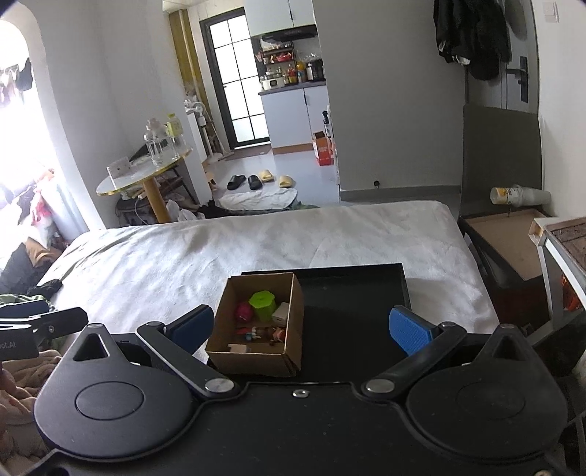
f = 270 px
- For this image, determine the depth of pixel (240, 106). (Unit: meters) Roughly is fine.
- 3.32 m
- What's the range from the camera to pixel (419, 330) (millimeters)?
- 98 mm
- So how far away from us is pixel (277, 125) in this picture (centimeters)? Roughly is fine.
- 294 cm
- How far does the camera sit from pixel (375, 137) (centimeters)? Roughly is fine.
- 168 cm
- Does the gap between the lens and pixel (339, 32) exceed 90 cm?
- Yes
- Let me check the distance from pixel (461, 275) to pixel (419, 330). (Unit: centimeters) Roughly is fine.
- 61 cm
